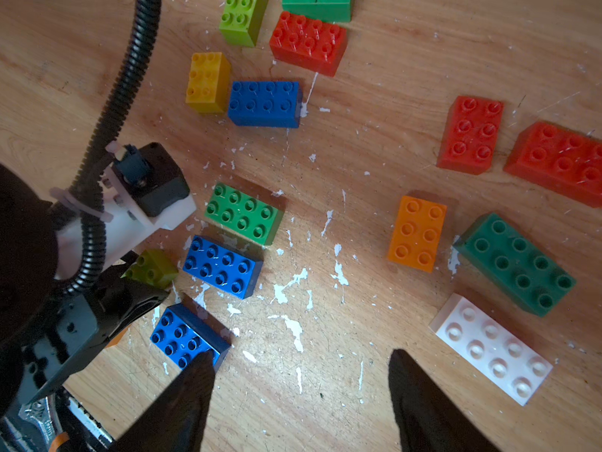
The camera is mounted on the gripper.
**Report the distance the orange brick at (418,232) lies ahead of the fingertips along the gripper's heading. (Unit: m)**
That'd be 0.103 meters.

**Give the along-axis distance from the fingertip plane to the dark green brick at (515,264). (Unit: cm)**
Roughly 8.0 centimeters ahead of the tips.

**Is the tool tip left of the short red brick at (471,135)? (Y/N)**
Y

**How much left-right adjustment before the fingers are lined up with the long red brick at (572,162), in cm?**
Maybe 17.9 centimeters to the right.

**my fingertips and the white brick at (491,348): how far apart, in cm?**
About 15.0 centimeters straight-line.

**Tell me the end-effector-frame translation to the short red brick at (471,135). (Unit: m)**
It's 0.125 meters to the right, 0.057 meters up and 0.135 meters forward.

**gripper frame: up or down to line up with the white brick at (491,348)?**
To aim directly at the white brick at (491,348), the end effector must shift, in its own frame, down.

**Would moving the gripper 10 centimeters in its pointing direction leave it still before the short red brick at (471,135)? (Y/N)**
Y

